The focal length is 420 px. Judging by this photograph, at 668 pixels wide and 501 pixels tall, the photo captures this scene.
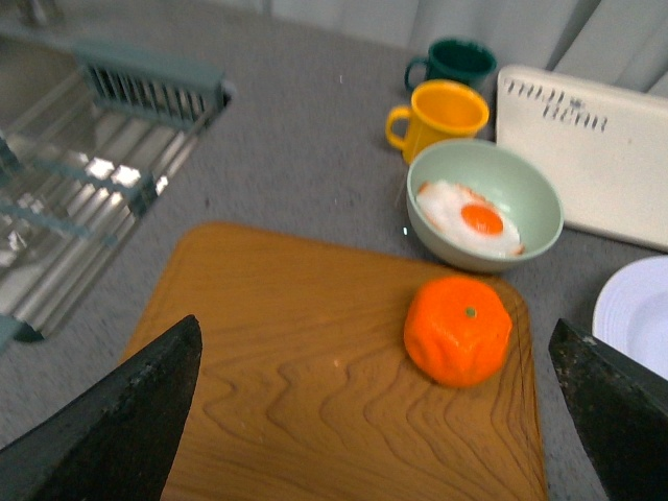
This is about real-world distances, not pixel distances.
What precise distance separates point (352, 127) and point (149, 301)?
291mm

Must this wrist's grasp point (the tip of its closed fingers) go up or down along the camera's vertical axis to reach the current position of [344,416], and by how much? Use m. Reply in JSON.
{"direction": "down", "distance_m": 0.090}

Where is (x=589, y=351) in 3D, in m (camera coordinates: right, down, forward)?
(0.053, 0.020, 0.086)

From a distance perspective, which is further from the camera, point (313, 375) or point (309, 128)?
point (309, 128)

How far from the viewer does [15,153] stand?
479mm

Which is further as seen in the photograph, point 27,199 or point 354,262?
point 27,199

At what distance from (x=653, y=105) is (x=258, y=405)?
2.049 feet

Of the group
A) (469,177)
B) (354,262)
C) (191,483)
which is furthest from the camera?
(469,177)

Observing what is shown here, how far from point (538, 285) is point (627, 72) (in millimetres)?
372

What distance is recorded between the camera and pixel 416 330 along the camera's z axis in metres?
0.272

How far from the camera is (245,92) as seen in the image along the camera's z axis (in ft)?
1.651

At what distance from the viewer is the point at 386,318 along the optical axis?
325mm

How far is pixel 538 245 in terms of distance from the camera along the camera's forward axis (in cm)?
34.6

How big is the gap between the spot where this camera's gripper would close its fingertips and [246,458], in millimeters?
204

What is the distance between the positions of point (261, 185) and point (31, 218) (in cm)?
23.8

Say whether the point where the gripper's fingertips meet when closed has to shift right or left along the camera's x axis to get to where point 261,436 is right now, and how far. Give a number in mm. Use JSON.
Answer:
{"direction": "left", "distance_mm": 57}

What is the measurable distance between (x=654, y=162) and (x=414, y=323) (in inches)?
16.61

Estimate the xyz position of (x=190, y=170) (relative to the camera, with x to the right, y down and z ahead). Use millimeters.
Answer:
(-143, -87, 418)

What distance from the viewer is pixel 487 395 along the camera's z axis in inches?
11.84

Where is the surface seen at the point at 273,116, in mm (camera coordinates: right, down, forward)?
(-68, -161, 478)

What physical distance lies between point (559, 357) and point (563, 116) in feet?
1.745

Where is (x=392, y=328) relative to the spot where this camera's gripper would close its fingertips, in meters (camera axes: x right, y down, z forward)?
(0.036, 0.037, 0.219)

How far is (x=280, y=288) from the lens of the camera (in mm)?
331

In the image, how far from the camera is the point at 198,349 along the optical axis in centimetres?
10.1

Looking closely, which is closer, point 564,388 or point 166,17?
point 564,388

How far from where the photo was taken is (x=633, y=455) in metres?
0.075

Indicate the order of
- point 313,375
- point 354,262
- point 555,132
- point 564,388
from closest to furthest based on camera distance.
point 564,388 → point 313,375 → point 354,262 → point 555,132
